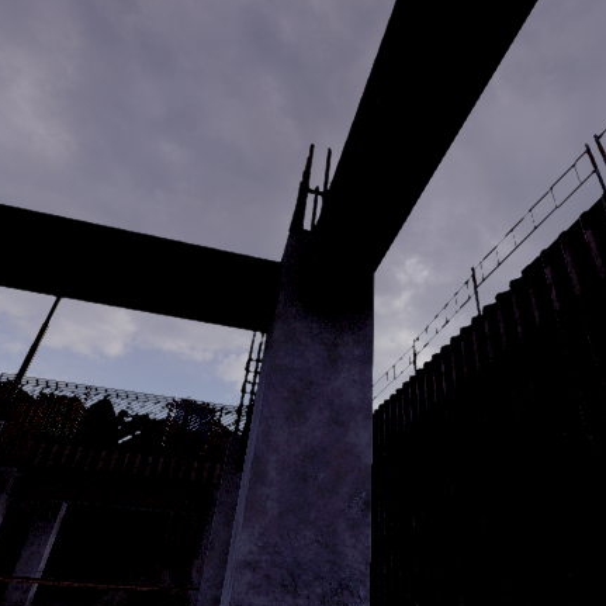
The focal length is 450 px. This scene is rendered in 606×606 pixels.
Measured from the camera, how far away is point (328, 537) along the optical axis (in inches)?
84.5

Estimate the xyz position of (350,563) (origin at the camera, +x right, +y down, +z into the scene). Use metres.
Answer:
(0.23, 1.18, 2.11)

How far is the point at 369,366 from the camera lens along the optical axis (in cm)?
262

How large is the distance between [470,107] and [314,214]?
235 centimetres

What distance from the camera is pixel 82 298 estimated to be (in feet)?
9.77

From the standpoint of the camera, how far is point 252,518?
213 cm

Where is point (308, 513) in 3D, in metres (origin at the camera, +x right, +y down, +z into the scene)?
(0.04, 0.98, 2.18)

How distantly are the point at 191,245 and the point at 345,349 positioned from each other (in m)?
1.21

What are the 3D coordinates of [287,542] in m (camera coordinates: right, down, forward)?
(-0.06, 1.07, 2.11)

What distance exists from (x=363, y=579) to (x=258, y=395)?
1.13m

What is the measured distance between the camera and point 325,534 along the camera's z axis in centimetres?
215

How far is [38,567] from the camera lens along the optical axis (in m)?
14.3

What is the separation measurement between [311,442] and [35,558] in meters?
15.8

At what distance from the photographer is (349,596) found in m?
2.04

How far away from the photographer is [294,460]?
2286 millimetres

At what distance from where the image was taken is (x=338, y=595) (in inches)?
80.4
